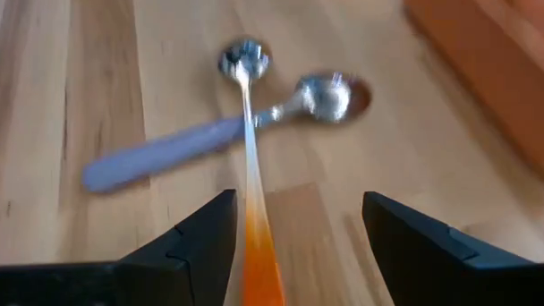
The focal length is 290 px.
The purple-handled spoon at (x=186, y=146) is how far from the camera? Use centimeters. Leave out the unit.
Answer:
15.1
From where this photo was taken, how far away is the orange-handled spoon at (x=250, y=182)? Use centimeters. Leave out the unit.
Answer:
14.8
Quick check: how far is the orange-handled spoon at (x=250, y=182) from the purple-handled spoon at (x=186, y=146)? Use centimeters. Leave out the unit.
Answer:
3.8
What is the depth value of the surface at (x=362, y=104)? Use centimeters. Leave out the unit.
Answer:
17.1
